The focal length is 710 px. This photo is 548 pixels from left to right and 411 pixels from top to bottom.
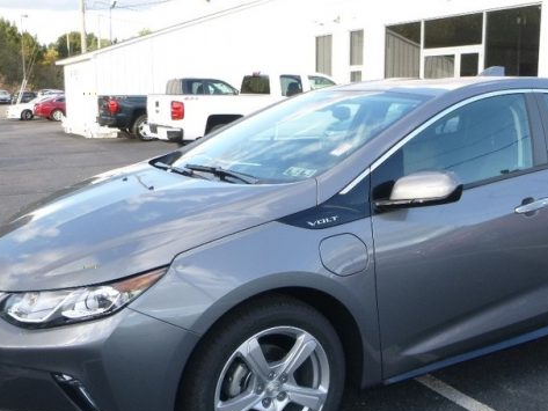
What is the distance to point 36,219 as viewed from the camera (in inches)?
135

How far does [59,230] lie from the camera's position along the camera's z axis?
3151 mm

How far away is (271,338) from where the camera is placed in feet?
9.92

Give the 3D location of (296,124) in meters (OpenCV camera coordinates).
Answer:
(0.13, -0.46, 4.06)

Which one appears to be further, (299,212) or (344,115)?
(344,115)

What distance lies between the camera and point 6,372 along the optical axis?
2740 millimetres

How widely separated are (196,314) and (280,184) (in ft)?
2.59

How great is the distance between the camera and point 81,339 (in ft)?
8.65

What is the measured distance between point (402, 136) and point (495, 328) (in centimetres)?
109

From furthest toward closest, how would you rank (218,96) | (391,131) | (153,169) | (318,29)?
(318,29), (218,96), (153,169), (391,131)

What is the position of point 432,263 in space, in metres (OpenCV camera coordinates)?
(0.74, 0.27, 3.27)

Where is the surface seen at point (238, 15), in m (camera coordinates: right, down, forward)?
(-1.36, -7.27, 27.36)

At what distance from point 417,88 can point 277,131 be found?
2.70 feet

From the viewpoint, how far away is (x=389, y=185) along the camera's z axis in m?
3.23

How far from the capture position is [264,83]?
18072 mm

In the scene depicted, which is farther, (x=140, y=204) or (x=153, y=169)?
(x=153, y=169)

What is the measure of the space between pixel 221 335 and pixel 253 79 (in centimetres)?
1581

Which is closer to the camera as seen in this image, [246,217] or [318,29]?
[246,217]

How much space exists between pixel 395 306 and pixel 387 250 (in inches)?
10.3

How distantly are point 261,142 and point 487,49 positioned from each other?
53.5ft

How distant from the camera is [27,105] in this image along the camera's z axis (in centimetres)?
3933

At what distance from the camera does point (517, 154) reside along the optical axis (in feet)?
12.2

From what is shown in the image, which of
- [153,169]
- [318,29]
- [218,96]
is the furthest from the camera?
[318,29]
